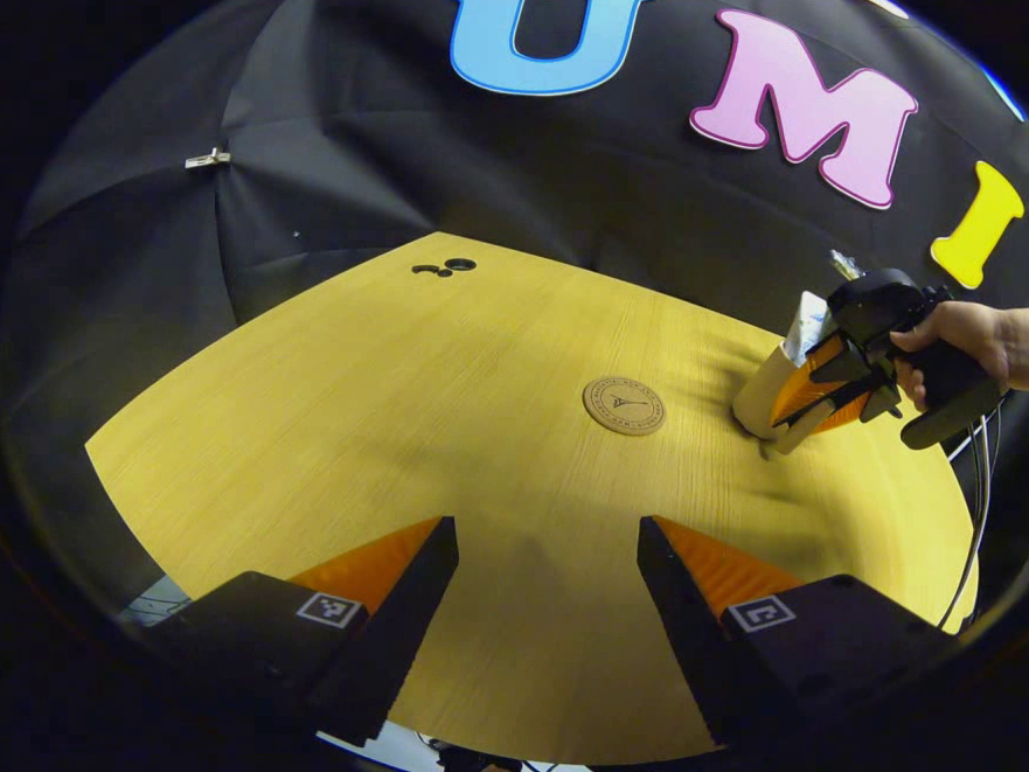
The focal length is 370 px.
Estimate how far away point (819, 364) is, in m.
0.25
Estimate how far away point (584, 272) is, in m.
0.66
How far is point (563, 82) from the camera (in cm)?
40.9
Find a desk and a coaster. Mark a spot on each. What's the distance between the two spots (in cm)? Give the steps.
Desk: at (461, 423), depth ≈ 31.5 cm
Coaster: at (625, 405), depth ≈ 37.3 cm
Difference across the image ≈ 15.4 cm
Depth difference = 37.3 - 31.5 = 5.8 cm
Straight-line distance = √(difference across the image² + depth difference²) = √(15.4² + 5.8²) = 16.5 cm
